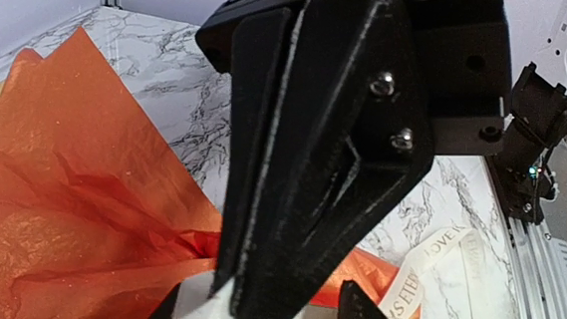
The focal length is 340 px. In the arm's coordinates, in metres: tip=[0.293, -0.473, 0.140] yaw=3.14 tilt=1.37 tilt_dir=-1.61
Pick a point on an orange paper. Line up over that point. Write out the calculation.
Orange paper: at (74, 217)
Where the gripper would land: (266, 297)
Offset right in the image ~ -0.114 m
Offset up in the image ~ 0.076 m
Image right, in the arm's axes = (cos(yaw), sin(yaw)) = (cos(3.14), sin(3.14)) = (-1.000, 0.002)
Image up, in the arm's axes = (-sin(yaw), cos(yaw)) = (-0.002, -1.000)
Move = offset right * image right + offset up * image up = -0.114 * (-1.000, 0.002) + 0.076 * (-0.002, -1.000) = (0.114, -0.076) m
Goal = tip + move = (0.293, -0.473) + (0.114, -0.076) = (0.407, -0.549) m
Length of the move = sqrt(0.114**2 + (-0.076)**2) = 0.137 m
Lined up to begin with (within 0.02 m)? 0.137 >= 0.02, so no
